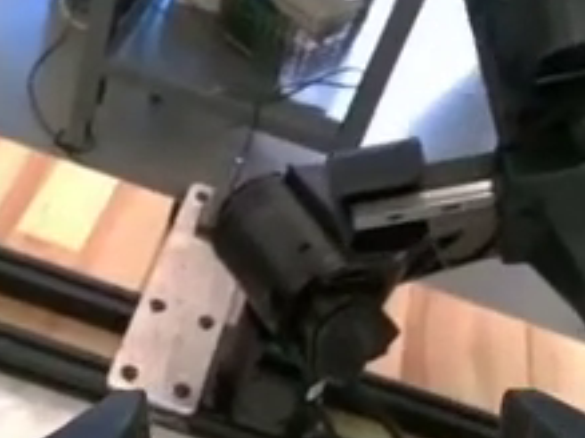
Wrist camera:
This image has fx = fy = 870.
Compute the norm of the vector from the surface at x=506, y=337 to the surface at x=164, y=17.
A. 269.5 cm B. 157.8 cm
B. 157.8 cm

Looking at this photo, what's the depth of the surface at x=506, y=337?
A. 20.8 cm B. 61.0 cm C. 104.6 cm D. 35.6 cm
B. 61.0 cm

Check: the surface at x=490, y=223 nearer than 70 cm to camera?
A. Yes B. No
A. Yes

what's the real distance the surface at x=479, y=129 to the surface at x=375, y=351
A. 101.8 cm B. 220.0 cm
B. 220.0 cm

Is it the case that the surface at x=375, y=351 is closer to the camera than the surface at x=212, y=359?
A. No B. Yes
B. Yes

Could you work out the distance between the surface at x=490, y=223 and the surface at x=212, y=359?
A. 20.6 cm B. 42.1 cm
A. 20.6 cm

